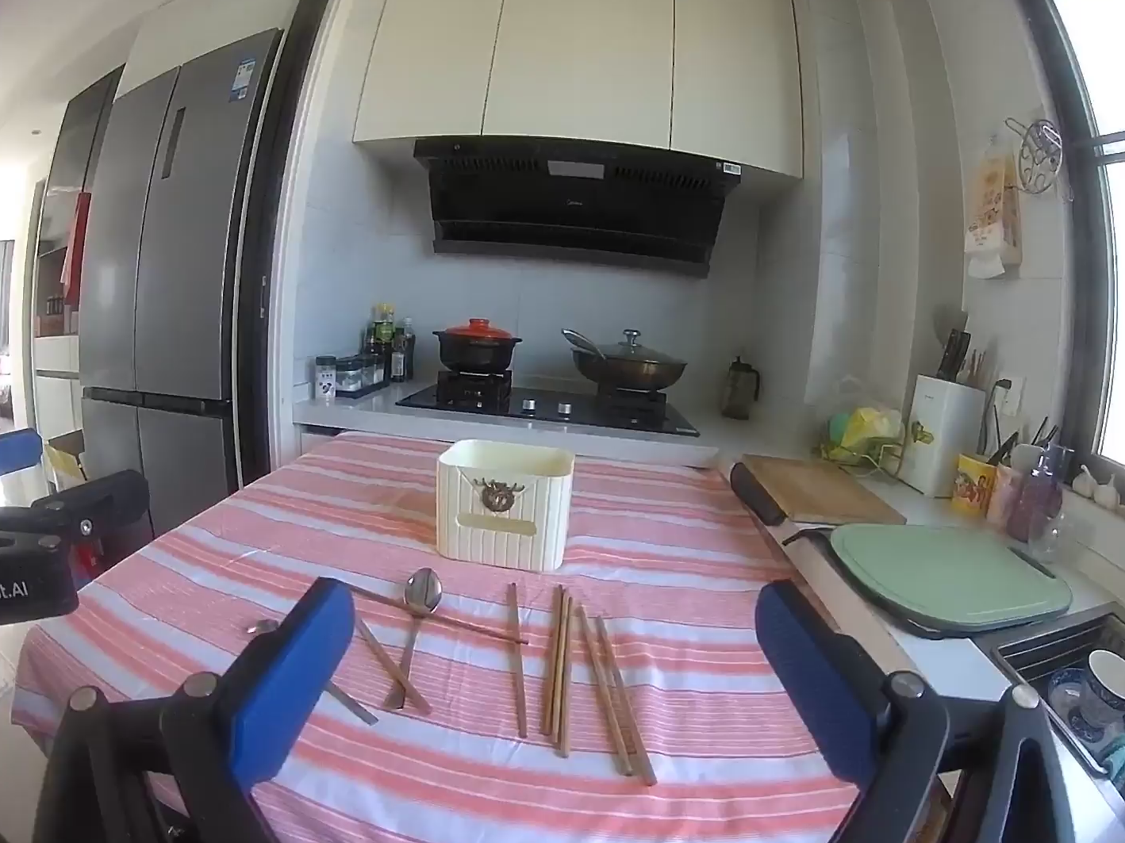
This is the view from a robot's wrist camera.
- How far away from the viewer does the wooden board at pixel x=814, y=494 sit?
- 0.714 m.
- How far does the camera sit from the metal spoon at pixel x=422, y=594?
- 0.479 m.
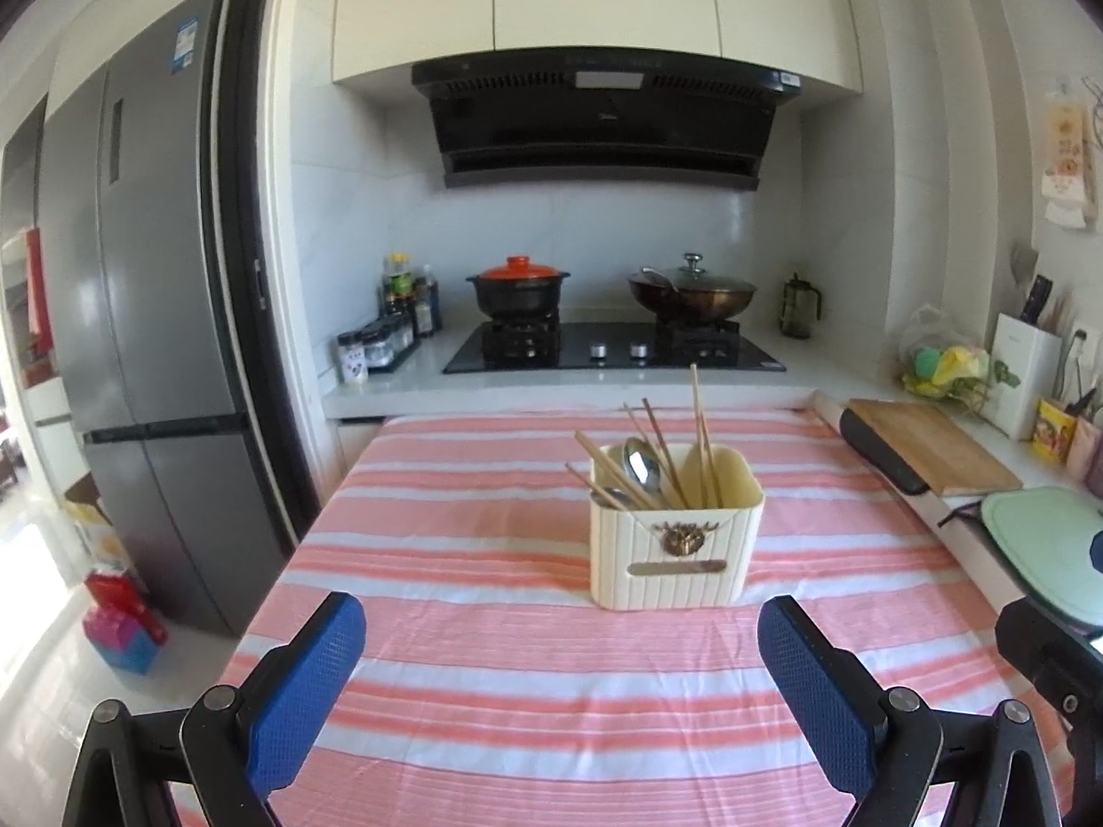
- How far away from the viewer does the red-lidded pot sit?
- 1.007 m.
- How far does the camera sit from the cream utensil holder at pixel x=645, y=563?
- 0.421 m.
